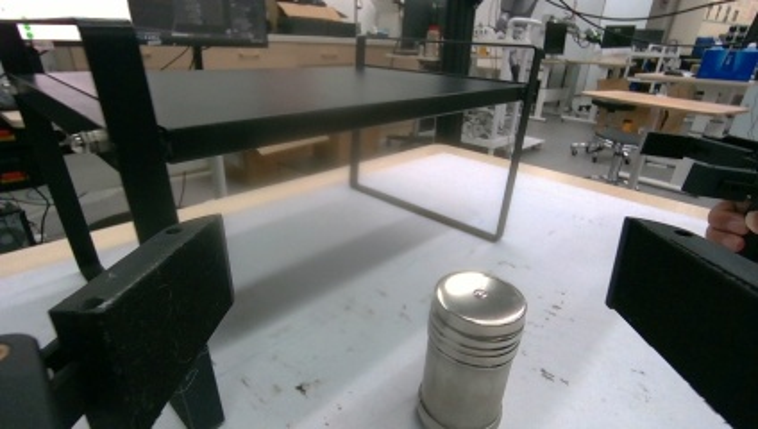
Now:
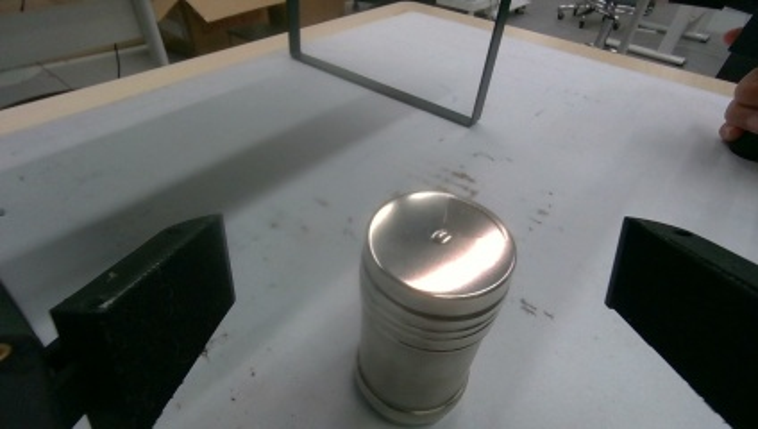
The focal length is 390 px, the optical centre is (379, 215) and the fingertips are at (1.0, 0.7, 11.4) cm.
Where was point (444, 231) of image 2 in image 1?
[482, 292]
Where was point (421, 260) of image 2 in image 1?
[469, 305]
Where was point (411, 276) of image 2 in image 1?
[464, 313]
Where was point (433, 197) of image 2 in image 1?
[476, 275]
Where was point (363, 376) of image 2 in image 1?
[425, 407]
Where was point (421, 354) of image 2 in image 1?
[470, 370]
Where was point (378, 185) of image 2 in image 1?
[424, 282]
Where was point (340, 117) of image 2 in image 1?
[390, 232]
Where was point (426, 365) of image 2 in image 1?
[474, 381]
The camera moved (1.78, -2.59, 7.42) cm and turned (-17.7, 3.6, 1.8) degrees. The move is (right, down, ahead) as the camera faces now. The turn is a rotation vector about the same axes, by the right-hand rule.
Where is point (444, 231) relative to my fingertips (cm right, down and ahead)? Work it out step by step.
Same point in image 1: (482, 292)
Lens distortion: small
With the camera's turn undone = (482, 292) rotated by (17.7, -3.6, -1.8) degrees = (455, 167)
Parallax in y = 167 − 231 = -64 px
Pixels from centre = 167 − 215 = -48 px
Depth = (focal length × move down − pixels from centre × move ahead) ÷ parallax = (390 × (-2.59) − (-48) × 7.42) ÷ (-64) = (-1010.1 − (-356.16)) ÷ (-64) = -653.94 ÷ (-64) = 10.2 cm
Right of the camera = (x − centre x) × depth ÷ focal length = (444 − 379) × 10.2 ÷ 390 = 1.7 cm
Down from the camera = (y − centre y) × depth ÷ focal length = (231 − 215) × 10.2 ÷ 390 = 0.4 cm
From the fingertips = (right, down, depth) − fingertips = (1.7, 0.4, 10.2) − (1.0, 0.7, 11.4) = (0.7, -0.3, -1.2) cm
Between the fingers? yes
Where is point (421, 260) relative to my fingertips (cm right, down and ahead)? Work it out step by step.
Same point in image 1: (469, 305)
Lens distortion: small
With the camera's turn undone = (469, 305) rotated by (17.7, -3.6, -1.8) degrees = (443, 180)
Parallax in y = 180 − 260 = -80 px
Pixels from centre = 180 − 215 = -35 px
Depth = (focal length × move down − pixels from centre × move ahead) ÷ parallax = (390 × (-2.59) − (-35) × 7.42) ÷ (-80) = (-1010.1 − (-259.7)) ÷ (-80) = -750.4 ÷ (-80) = 9.4 cm
Right of the camera = (x − centre x) × depth ÷ focal length = (421 − 379) × 9.4 ÷ 390 = 1.0 cm
Down from the camera = (y − centre y) × depth ÷ focal length = (260 − 215) × 9.4 ÷ 390 = 1.1 cm
From the fingertips = (right, down, depth) − fingertips = (1.0, 1.1, 9.4) − (1.0, 0.7, 11.4) = (0.0, 0.4, -2.0) cm
Between the fingers? yes
